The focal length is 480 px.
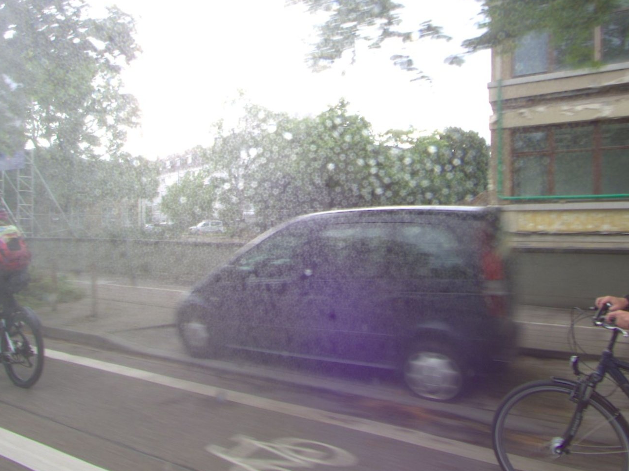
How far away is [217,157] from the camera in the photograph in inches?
1668

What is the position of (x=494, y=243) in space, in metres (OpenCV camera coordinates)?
(1.62, 0.06, 4.42)

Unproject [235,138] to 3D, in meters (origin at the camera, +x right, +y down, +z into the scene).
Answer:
(-7.66, -9.04, 45.86)

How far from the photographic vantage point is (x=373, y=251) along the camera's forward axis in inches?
251

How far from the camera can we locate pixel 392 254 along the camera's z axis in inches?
185

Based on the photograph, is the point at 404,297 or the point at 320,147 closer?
the point at 404,297

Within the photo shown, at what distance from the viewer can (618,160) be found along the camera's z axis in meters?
20.8

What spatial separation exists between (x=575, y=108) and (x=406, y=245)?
1406 cm

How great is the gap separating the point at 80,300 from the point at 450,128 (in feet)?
212

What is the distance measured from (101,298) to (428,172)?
62.3 meters

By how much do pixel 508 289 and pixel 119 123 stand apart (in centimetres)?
3768

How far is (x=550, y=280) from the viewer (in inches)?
328

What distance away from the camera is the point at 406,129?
65.9 metres

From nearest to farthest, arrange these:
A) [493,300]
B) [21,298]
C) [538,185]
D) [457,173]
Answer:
[493,300], [21,298], [538,185], [457,173]

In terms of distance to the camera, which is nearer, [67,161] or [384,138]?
[67,161]

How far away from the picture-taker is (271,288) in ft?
17.4

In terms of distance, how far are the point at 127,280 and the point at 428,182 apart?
188 ft

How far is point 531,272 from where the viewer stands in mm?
8456

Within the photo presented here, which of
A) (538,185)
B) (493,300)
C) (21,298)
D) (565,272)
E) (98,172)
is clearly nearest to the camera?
(493,300)

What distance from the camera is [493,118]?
17.2 m

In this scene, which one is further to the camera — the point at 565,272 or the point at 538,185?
the point at 538,185

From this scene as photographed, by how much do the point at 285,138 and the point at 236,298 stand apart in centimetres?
3570

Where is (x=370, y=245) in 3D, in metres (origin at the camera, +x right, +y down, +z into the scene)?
(0.73, 0.12, 6.32)
